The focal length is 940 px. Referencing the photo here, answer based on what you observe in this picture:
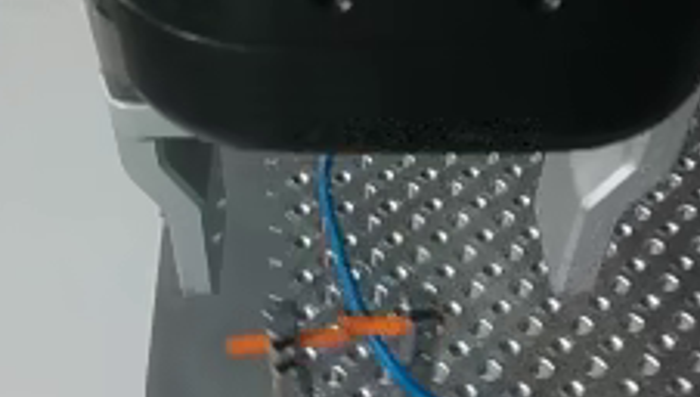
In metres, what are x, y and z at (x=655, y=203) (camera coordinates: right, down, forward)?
(0.137, 0.002, 0.428)

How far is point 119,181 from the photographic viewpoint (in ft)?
1.507

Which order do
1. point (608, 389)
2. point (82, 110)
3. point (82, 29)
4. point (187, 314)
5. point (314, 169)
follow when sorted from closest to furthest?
point (608, 389) → point (187, 314) → point (314, 169) → point (82, 110) → point (82, 29)

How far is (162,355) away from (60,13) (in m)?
0.288

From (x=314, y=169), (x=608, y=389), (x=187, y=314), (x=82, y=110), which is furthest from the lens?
(x=82, y=110)

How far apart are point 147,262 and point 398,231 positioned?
112mm

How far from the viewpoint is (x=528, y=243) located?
0.410 m

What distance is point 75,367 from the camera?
0.372m

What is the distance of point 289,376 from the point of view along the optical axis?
0.589 feet

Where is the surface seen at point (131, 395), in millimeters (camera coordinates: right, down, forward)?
(-85, 77, 362)

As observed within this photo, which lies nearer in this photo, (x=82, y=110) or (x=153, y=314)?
(x=153, y=314)

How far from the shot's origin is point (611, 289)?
0.393m

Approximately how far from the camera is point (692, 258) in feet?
1.327

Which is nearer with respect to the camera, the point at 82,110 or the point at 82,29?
the point at 82,110

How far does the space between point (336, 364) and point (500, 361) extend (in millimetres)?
64

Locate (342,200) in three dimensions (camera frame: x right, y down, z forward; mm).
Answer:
(-4, 1, 428)

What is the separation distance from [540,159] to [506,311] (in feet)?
0.289

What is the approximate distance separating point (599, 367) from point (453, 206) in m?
0.098

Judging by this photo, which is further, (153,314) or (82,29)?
(82,29)

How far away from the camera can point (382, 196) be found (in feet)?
1.410

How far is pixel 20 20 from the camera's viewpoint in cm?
56.7

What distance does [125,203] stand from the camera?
1.467 ft
